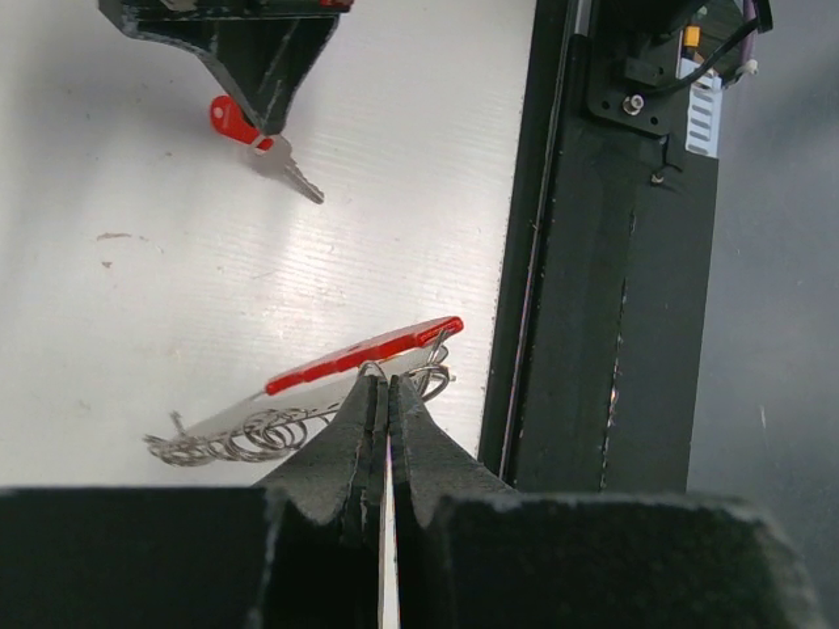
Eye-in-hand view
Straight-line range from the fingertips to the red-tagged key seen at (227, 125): 0.250 metres.
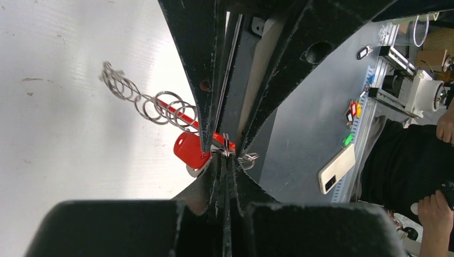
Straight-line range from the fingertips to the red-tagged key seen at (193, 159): 0.024 metres.
